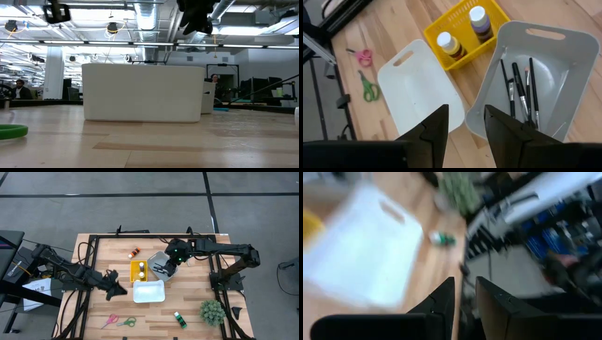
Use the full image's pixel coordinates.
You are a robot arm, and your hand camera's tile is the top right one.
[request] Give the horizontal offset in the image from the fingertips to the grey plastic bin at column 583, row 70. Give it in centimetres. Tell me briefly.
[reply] Approximately 18.3cm right.
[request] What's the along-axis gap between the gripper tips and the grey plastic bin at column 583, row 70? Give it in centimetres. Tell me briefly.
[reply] 12.1cm ahead.
